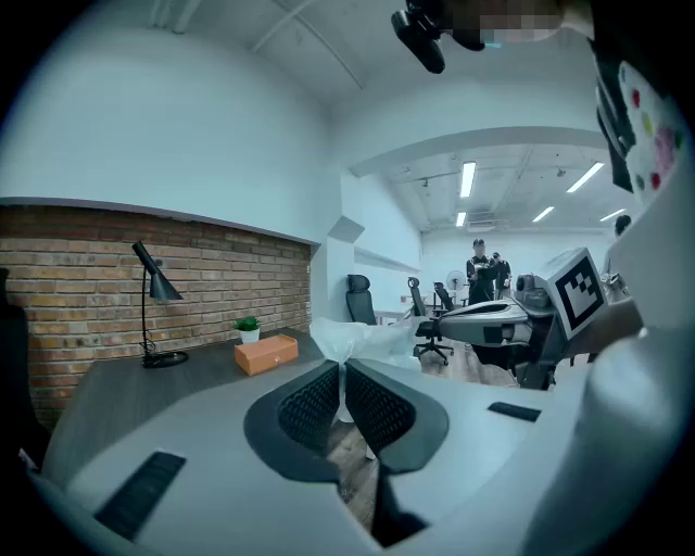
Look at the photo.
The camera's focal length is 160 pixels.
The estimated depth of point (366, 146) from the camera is 4.1 feet.
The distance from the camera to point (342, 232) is 4.7 feet.
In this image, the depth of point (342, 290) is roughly 4.9 feet.
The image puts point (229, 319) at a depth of 2.8 feet.
